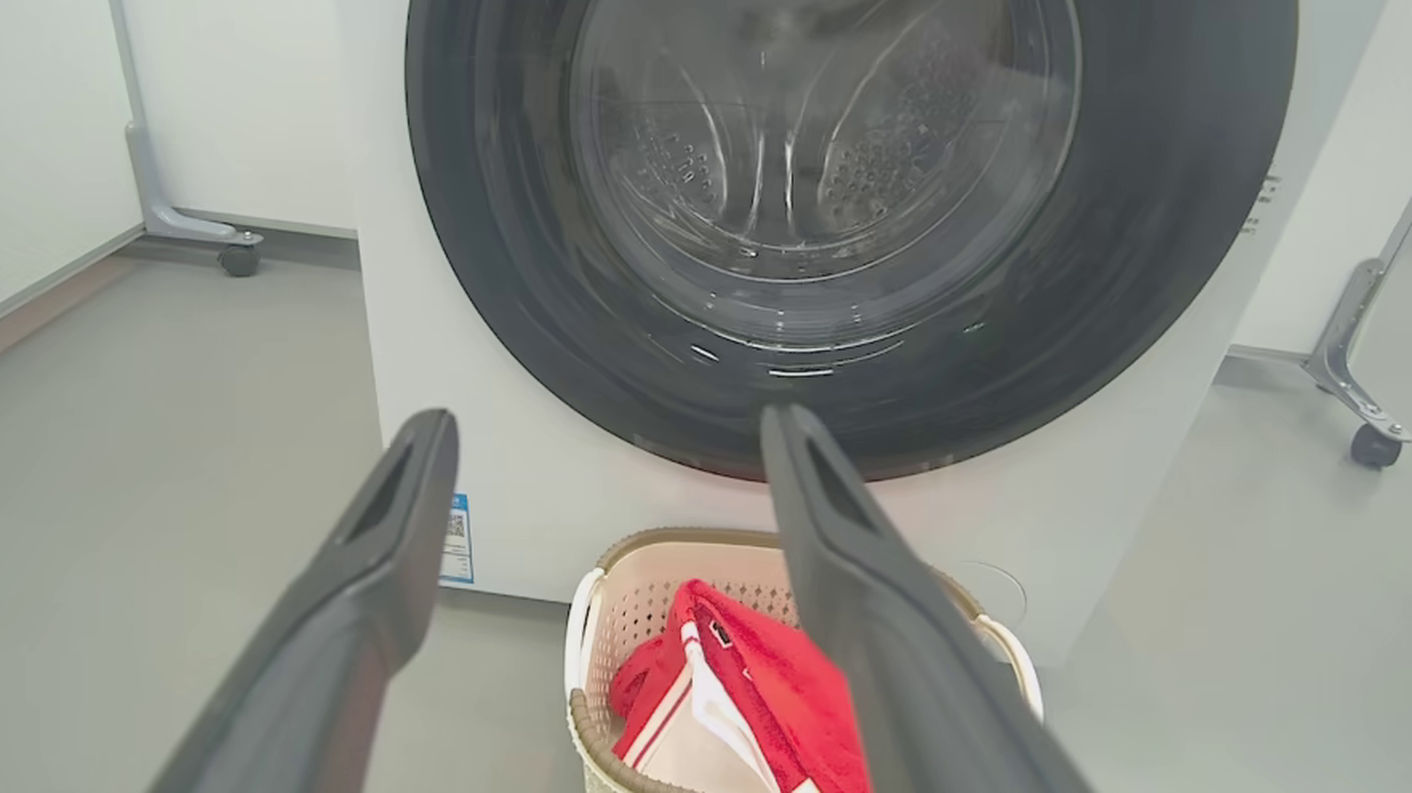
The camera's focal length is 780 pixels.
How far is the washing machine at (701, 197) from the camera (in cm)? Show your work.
Real size: about 57.0 cm
Endpoints: (357, 197), (1294, 197)
Size in the image = 1294 - 357 = 937 px
Distance = focal length * real size / size in the image = 780 * 57.0 / 937 = 47.4 cm
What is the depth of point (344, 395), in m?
0.881
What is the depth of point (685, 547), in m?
0.570
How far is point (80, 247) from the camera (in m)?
1.042
